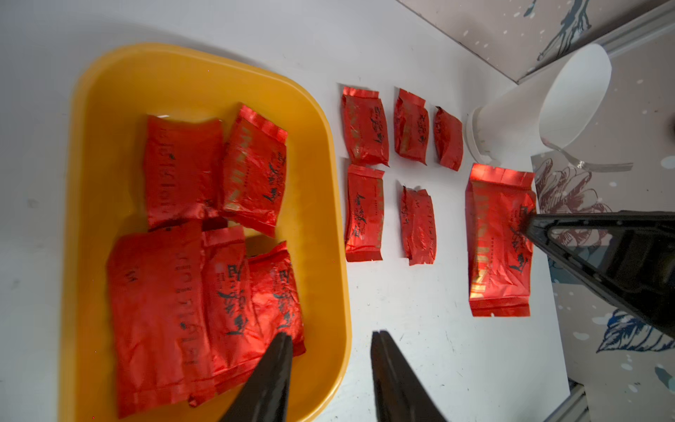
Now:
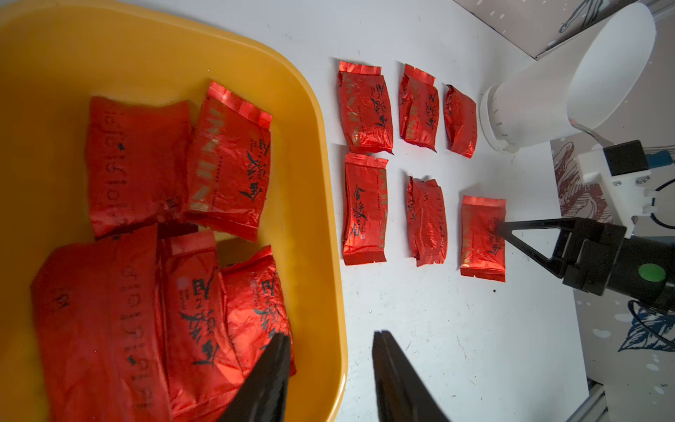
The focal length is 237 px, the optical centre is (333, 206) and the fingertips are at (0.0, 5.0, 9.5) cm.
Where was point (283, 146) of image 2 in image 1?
[296, 158]
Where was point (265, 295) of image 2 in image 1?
[282, 283]
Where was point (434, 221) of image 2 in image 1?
[424, 226]
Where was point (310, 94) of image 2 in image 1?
[321, 114]
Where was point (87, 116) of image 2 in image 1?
[145, 131]
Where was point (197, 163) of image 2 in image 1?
[231, 171]
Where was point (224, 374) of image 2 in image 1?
[251, 344]
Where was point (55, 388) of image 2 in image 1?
[122, 346]
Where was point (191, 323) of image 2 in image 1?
[226, 300]
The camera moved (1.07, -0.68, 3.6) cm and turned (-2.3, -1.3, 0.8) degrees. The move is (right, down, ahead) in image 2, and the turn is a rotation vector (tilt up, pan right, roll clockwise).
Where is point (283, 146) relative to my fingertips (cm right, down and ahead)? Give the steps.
Same point in image 1: (296, 158)
Lens distortion: small
Corrected for the turn = (296, 158) rotated by (2.3, 1.3, -0.8) degrees = (300, 149)
Shift in x = 300 - 283 = 17 px
Pixels from centre = 300 - 333 = -33 px
Depth = (focal length * move right - pixels from centre * move ahead) / shift = (237 * 1.07 - (-33) * 3.6) / 17 = (253.59 - (-118.8)) / 17 = 372.39 / 17 = 21.9 cm
Right of the camera: about -4.7 cm
Down from the camera: about -5.2 cm
Offset = (right, down, depth) - fingertips = (-4.7, -5.2, 21.9) - (0.0, 5.0, 9.5) = (-4.7, -10.2, 12.4) cm
Between the fingers? no
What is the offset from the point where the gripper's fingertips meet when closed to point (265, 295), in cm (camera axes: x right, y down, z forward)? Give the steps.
Same point in image 1: (282, 283)
Lens distortion: small
Corrected for the turn = (282, 283) rotated by (2.3, 1.3, -0.8) degrees = (289, 273)
Shift in x = 289 - 265 = 24 px
Pixels from centre = 289 - 333 = -44 px
Depth = (focal length * move right - pixels from centre * move ahead) / shift = (237 * 1.07 - (-44) * 3.6) / 24 = (253.59 - (-158.4)) / 24 = 411.99 / 24 = 17.2 cm
Right of the camera: about -5.0 cm
Down from the camera: about 6.1 cm
Offset = (right, down, depth) - fingertips = (-5.0, 6.1, 17.2) - (0.0, 5.0, 9.5) = (-5.0, 1.1, 7.7) cm
Between the fingers? no
